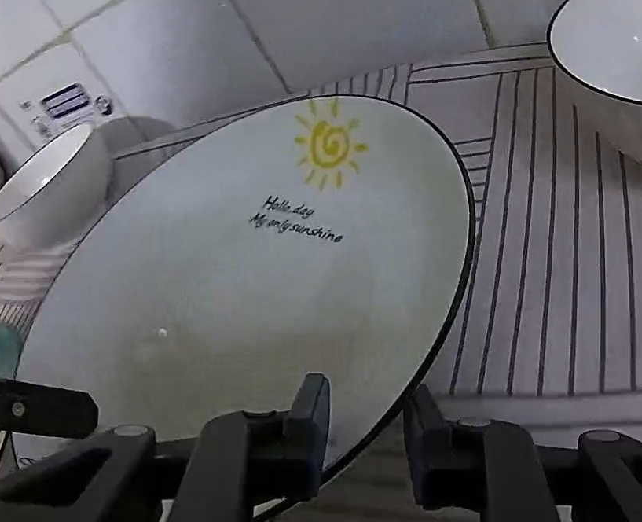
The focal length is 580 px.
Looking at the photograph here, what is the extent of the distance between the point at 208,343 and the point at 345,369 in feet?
0.216

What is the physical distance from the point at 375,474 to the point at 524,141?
168 mm

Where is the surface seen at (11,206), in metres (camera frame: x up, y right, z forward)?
(0.046, -0.264, 0.447)

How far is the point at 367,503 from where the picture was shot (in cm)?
18.3

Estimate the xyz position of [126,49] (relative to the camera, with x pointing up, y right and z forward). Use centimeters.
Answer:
(16.5, -15.5, 42.1)

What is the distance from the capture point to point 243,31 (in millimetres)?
384

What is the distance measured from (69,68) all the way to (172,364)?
1.144ft

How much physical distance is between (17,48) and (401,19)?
1.110 feet

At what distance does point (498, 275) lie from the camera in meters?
0.217

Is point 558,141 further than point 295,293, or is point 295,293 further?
point 558,141

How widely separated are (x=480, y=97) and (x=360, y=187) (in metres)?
0.133

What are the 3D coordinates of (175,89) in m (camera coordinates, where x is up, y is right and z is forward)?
(0.135, -0.117, 0.441)

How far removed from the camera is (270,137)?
0.786 feet

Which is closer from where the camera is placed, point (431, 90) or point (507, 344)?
point (507, 344)

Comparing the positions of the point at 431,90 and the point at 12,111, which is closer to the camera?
the point at 431,90

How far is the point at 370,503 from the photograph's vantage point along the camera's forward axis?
0.598 feet

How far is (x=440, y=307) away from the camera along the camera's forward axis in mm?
150

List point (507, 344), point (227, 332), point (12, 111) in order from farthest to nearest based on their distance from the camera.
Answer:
point (12, 111) > point (227, 332) > point (507, 344)

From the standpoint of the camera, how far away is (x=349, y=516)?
182 mm

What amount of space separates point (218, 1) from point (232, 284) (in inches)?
9.35

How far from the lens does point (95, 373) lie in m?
0.222

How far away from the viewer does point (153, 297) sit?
0.241 m

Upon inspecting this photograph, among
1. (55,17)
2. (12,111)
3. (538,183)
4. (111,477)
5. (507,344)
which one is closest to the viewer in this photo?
(111,477)
